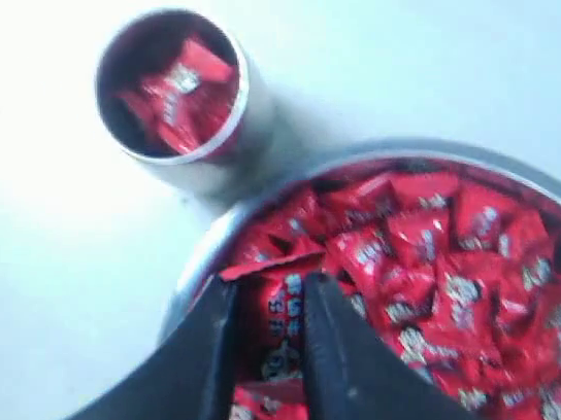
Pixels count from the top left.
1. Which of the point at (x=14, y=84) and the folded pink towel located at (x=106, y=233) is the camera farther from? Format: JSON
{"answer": null}
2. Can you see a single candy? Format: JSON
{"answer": true}
